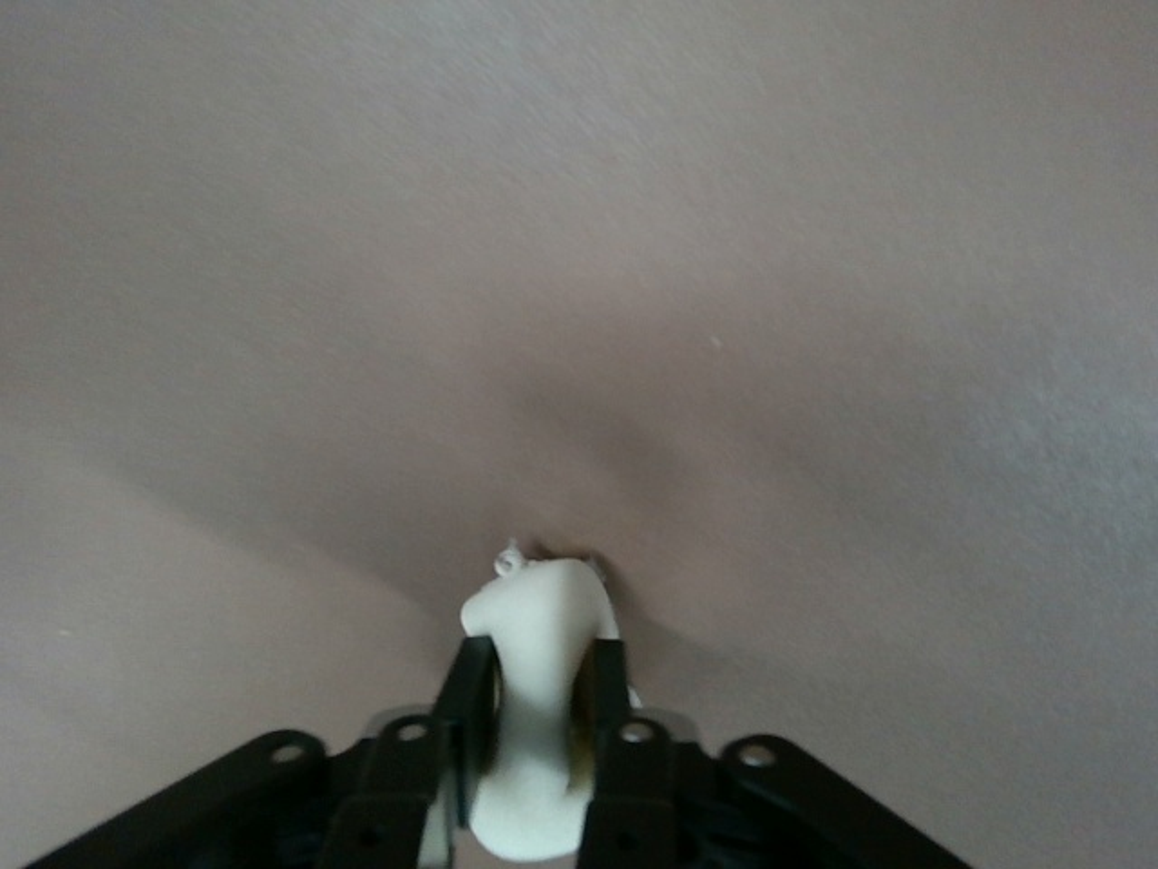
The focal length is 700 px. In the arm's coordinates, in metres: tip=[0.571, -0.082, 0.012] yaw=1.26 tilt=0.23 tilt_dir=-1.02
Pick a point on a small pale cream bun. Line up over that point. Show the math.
Small pale cream bun: pixel (538, 699)
Where the gripper would land: (540, 707)
Offset right in the picture ≈ 0.005 m
Offset up in the picture ≈ 0.015 m
Picture right, in the arm's axes = (cos(yaw), sin(yaw)) = (cos(1.26), sin(1.26)) = (0.306, 0.952)
Picture up, in the arm's axes = (-sin(yaw), cos(yaw)) = (-0.952, 0.306)
Move = offset right × picture right + offset up × picture up = 0.005 × (0.306, 0.952) + 0.015 × (-0.952, 0.306) = (-0.013, 0.009) m
Goal = tip + move = (0.571, -0.082) + (-0.013, 0.009) = (0.558, -0.073) m
Distance to move = √((-0.013)² + 0.009²) = 0.016 m
Lined up before the move (within 0.02 m)? 0.016 < 0.02, so yes
